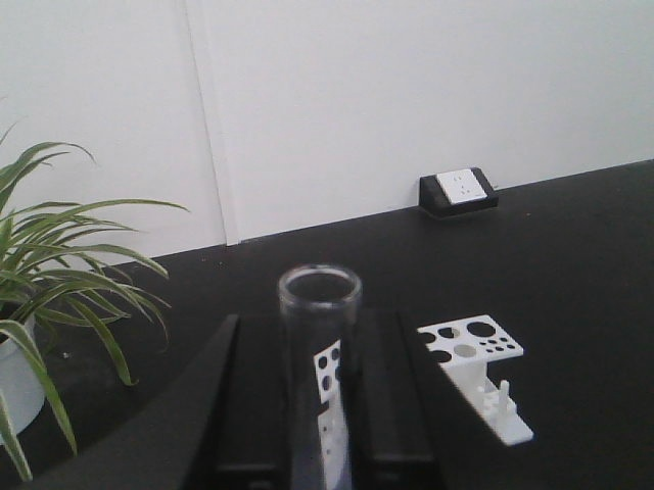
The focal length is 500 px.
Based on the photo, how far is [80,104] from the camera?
857 mm

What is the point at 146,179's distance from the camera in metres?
0.936

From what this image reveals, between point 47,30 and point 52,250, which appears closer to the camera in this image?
point 52,250

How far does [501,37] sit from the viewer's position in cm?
105.3

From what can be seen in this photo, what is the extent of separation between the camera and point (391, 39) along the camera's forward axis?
0.985 m

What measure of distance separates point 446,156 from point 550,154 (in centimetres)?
28.2

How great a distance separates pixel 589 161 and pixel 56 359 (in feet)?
3.989

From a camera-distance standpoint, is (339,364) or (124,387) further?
(124,387)

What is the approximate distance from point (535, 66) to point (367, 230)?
52.0 centimetres

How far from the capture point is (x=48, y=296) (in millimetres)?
580

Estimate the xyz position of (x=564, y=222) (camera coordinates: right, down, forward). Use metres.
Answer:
(0.492, -0.004, 1.004)

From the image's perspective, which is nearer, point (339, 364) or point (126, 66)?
point (339, 364)

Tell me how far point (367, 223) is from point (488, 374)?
0.491 meters

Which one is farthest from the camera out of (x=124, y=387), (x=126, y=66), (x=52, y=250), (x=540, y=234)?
(x=540, y=234)

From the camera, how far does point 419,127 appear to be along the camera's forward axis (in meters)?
1.072

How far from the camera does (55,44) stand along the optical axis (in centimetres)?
81.4

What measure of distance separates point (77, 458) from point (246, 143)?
36.50 inches

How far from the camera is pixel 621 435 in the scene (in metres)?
0.530

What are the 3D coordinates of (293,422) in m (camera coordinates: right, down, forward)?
(-0.004, 0.039, 0.099)

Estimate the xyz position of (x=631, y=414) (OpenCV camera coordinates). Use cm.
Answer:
(34.4, 20.9, 55.4)

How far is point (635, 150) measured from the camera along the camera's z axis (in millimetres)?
1284

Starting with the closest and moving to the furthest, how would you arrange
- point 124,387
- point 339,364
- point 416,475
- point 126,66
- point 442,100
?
point 416,475
point 339,364
point 124,387
point 126,66
point 442,100
